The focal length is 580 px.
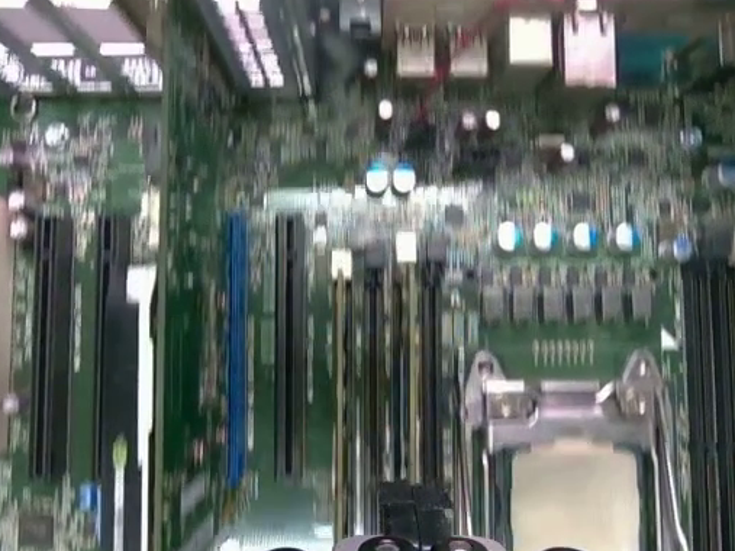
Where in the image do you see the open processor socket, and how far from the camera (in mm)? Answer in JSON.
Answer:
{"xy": [574, 489], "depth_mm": 188}

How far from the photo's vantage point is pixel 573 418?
19.2 cm

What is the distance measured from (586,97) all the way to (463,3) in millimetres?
51

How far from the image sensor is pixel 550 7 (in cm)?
17.9

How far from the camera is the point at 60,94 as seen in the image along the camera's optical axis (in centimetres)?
20.3

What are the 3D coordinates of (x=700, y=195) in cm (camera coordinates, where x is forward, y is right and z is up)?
(20.4, 12.1, 2.9)

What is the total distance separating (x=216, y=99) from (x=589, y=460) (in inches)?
6.57

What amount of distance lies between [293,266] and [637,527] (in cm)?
14.6

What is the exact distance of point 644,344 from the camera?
199 millimetres

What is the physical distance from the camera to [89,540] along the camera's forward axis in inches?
7.58

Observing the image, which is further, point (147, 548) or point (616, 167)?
point (616, 167)

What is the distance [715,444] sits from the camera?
196 millimetres

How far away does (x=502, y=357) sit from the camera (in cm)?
19.9

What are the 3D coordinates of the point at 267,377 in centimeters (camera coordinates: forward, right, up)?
(19.8, -3.5, -3.5)

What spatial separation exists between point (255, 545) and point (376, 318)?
0.087 meters

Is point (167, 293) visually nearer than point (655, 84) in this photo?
Yes

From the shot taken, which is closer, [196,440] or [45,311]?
[196,440]

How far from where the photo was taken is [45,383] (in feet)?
0.627
